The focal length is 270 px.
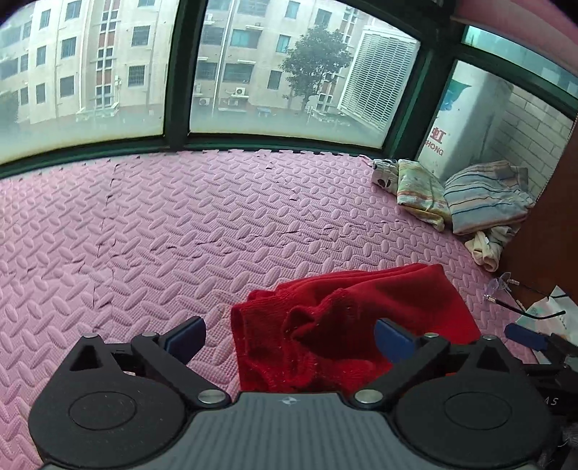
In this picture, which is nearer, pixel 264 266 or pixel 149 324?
pixel 149 324

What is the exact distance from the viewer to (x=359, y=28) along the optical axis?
1.503 feet

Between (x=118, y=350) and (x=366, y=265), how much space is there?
321mm

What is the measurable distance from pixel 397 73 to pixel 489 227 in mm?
488

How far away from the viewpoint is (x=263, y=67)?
0.481 m

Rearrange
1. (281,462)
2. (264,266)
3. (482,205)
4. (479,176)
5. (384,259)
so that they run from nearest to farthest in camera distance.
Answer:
(281,462) < (264,266) < (384,259) < (482,205) < (479,176)

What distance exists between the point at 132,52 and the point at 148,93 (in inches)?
4.06

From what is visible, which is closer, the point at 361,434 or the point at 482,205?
the point at 361,434

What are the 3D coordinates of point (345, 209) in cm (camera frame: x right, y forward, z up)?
(9.4, 45.0, 7.8)

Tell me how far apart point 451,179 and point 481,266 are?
0.240m

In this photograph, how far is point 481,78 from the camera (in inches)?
23.66

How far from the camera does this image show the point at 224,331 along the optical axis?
0.239 meters

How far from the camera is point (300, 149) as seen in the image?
619mm

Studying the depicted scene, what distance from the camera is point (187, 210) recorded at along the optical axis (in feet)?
1.168

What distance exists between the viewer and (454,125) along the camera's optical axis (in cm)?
76.4

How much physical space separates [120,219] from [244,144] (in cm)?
34.1

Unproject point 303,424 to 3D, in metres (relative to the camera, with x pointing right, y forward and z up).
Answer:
(0.003, 0.051, -0.038)

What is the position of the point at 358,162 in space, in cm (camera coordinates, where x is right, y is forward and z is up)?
(17.2, 64.2, 23.5)

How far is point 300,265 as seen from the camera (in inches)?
12.82

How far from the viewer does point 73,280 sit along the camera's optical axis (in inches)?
8.92

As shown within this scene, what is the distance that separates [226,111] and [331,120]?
0.275m

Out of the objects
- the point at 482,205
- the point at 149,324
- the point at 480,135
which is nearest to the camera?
the point at 149,324

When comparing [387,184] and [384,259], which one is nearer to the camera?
[384,259]
